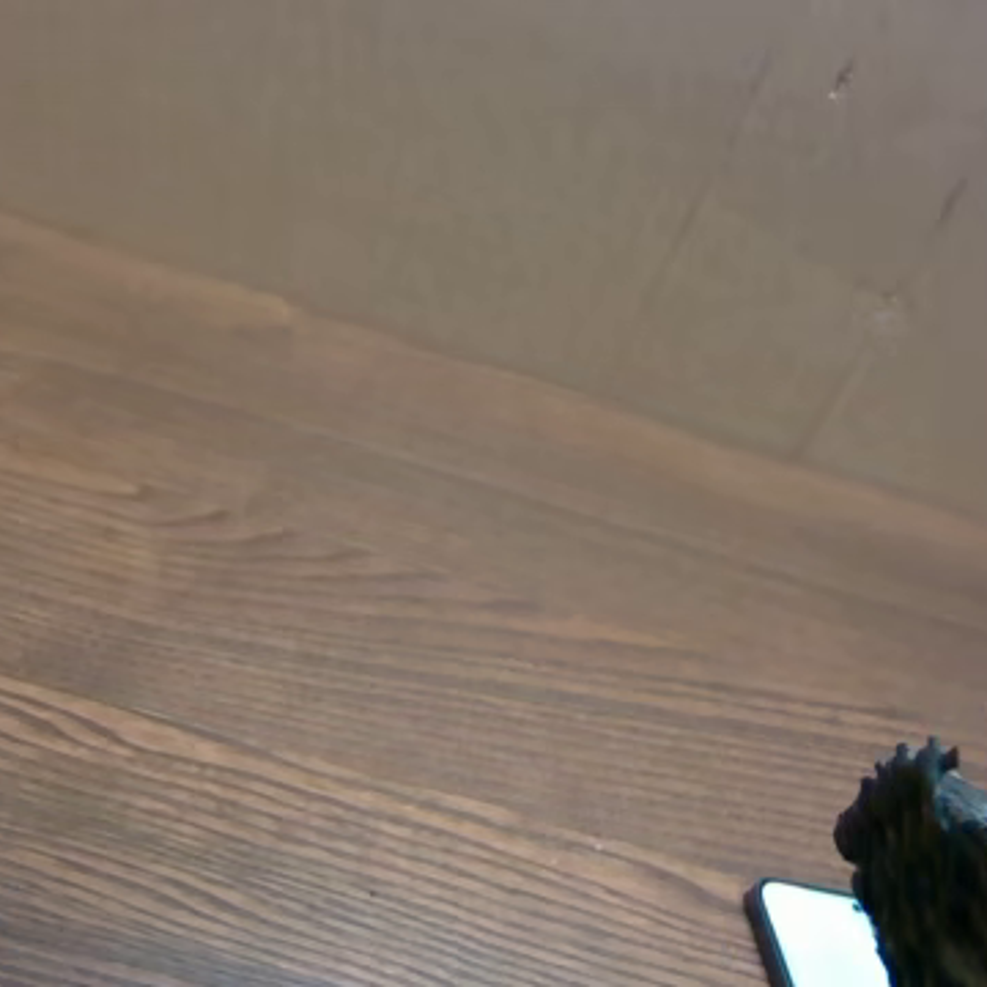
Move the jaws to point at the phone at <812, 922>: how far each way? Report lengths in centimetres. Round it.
right by 14 centimeters, down by 18 centimeters

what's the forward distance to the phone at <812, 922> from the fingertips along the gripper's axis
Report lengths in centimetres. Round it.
13 centimeters

